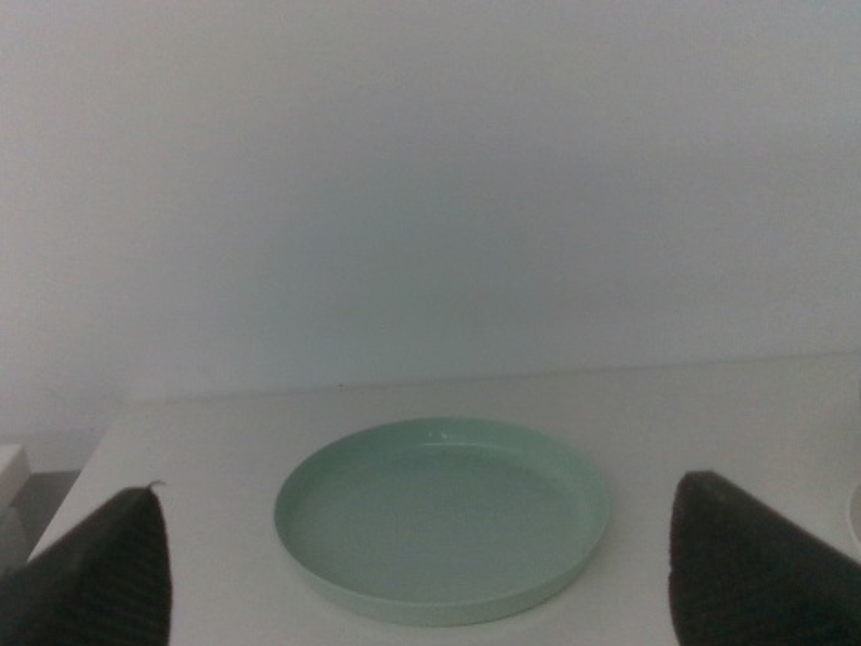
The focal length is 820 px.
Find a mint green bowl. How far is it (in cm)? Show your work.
Pixel: (444, 510)
Endpoints: (276, 521), (606, 521)
Span in the image = 606 - 276 = 330 px
True span ≈ 18.2 cm
Distance = focal length × true span / span in the image = 820 × 18.2 / 330 = 45.2 cm
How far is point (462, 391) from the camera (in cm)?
63.7
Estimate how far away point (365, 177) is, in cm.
59.0
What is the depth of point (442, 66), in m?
0.56
